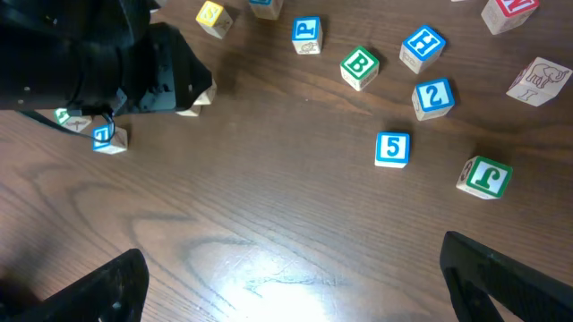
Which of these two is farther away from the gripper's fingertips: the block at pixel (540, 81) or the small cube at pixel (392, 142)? block
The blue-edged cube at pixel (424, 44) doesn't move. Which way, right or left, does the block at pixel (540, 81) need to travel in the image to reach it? left
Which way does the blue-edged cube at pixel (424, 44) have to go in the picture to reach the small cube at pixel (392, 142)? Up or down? down
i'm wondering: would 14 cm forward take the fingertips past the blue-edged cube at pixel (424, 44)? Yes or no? no
